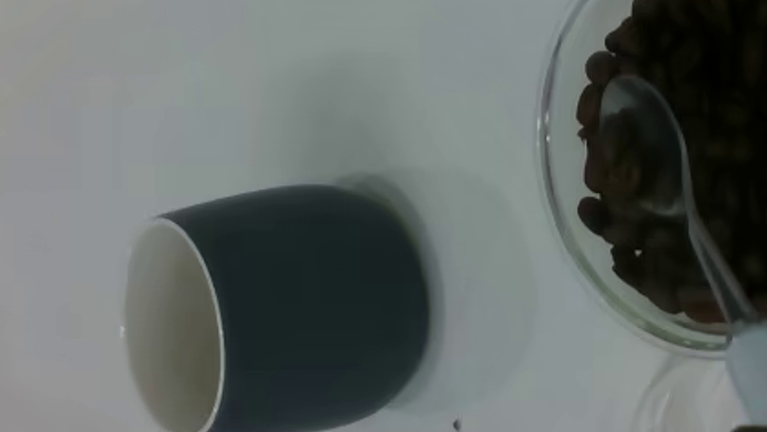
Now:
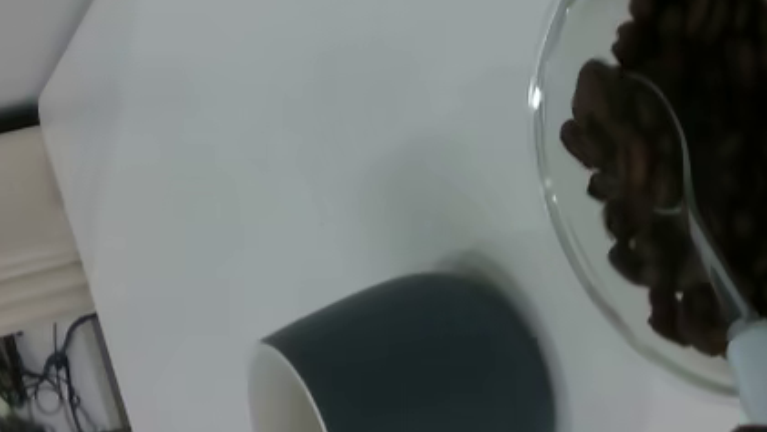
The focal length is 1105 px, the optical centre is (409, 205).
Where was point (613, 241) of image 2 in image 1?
[589, 194]
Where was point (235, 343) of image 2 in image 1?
[75, 217]
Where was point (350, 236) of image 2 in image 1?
[243, 135]
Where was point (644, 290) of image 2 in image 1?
[607, 244]
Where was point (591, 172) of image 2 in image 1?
[589, 123]
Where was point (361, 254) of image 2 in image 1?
[251, 155]
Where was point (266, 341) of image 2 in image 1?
[165, 217]
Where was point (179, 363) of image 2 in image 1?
out of view
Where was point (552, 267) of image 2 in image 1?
[461, 206]
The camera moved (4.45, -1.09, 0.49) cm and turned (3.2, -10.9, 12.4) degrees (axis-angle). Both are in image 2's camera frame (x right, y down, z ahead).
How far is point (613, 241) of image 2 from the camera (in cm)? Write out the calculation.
Match in image 1: (589, 194)
Lens distortion: small
Without the rotation = (589, 194) rotated by (-3.2, 10.9, -12.4) degrees = (813, 193)
Parallax in x = 813 − 613 = 200 px
Pixels from centre = 813 − 409 = 404 px
Depth = (focal length × move right − pixels from centre × move ahead) / parallax = (1105 × 4.45 − 404 × 0.49) / 200 = (4917.25 − 197.96) / 200 = 4719.29 / 200 = 23.6 cm
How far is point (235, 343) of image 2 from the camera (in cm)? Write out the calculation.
Match in image 1: (75, 217)
Lens distortion: small
Without the rotation = (75, 217) rotated by (-3.2, 10.9, -12.4) degrees = (309, 324)
Parallax in x = 309 − 235 = 74 px
Pixels from centre = 309 − 409 = -100 px
Depth = (focal length × move right − pixels from centre × move ahead) / parallax = (1105 × 4.45 − (-100) × 0.49) / 74 = (4917.25 − (-49)) / 74 = 4966.25 / 74 = 67.1 cm
